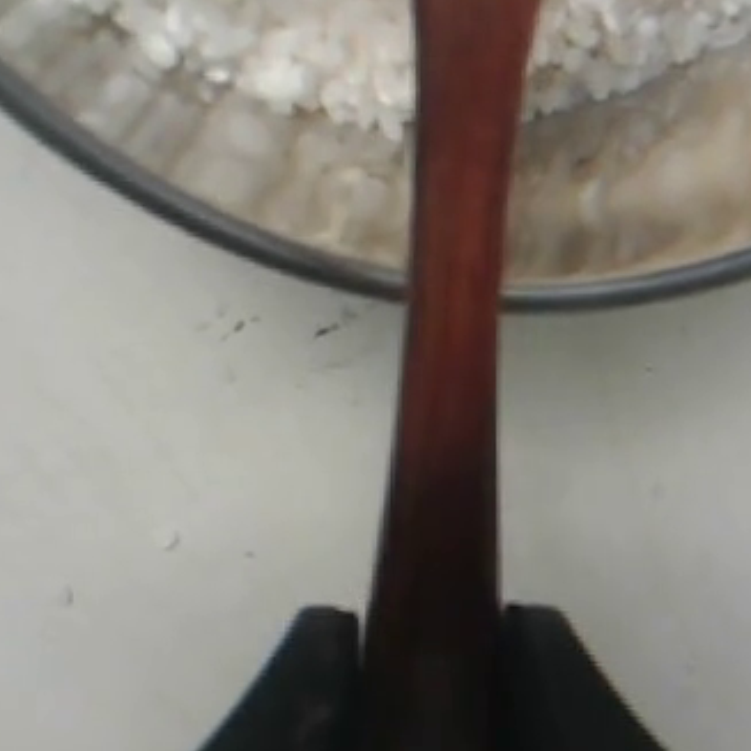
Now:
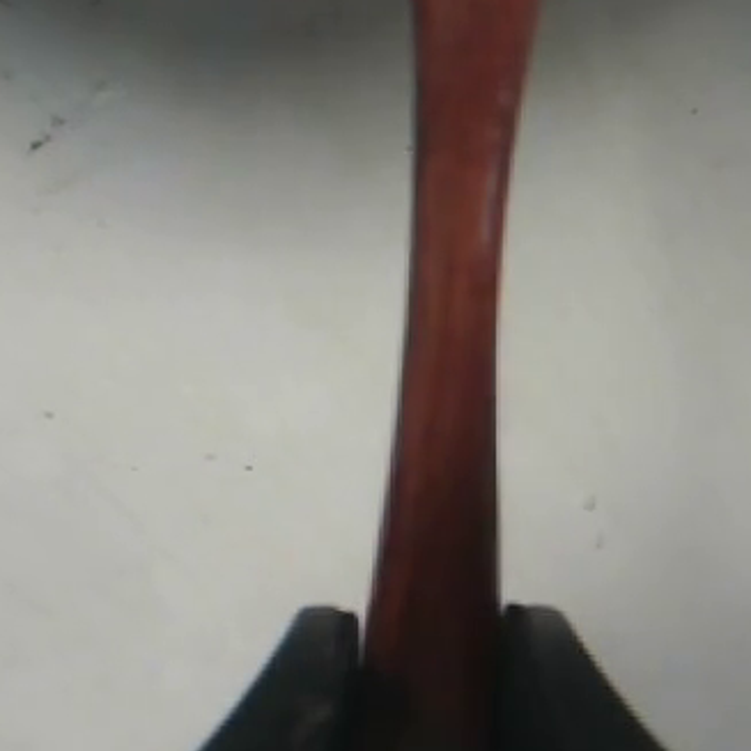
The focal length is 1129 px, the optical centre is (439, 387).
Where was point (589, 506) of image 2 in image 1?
[689, 665]
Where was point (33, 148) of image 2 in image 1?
[319, 333]
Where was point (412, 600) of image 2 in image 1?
moved
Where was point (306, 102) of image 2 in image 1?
[567, 320]
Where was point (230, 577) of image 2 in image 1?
hidden
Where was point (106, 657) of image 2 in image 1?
out of view
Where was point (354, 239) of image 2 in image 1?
[568, 434]
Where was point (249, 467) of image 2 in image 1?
hidden
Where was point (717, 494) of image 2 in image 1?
out of view
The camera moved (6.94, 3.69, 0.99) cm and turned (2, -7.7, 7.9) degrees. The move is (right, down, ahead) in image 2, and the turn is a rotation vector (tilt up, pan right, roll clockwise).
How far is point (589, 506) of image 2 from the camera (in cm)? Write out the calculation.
Same point in image 1: (689, 665)
Lens distortion: small
Without the rotation = (689, 665) rotated by (-2, 7.7, -7.9) degrees = (898, 670)
Shift in x = 898 - 589 = 309 px
Pixels from centre = 898 - 439 = 459 px
Depth = (focal length * move right - pixels from centre * move ahead) / shift = (1129 * 6.94 - 459 * 0.99) / 309 = (7835.26 - 454.41) / 309 = 7380.85 / 309 = 23.9 cm
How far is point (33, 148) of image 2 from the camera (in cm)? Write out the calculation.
Same point in image 1: (319, 333)
Lens distortion: small
Without the rotation = (319, 333) rotated by (-2, 7.7, -7.9) degrees = (467, 379)
Shift in x = 467 - 33 = 434 px
Pixels from centre = 467 - 439 = 28 px
Depth = (focal length * move right - pixels from centre * move ahead) / shift = (1129 * 6.94 - 28 * 0.99) / 434 = (7835.26 - 27.72) / 434 = 7807.54 / 434 = 18.0 cm
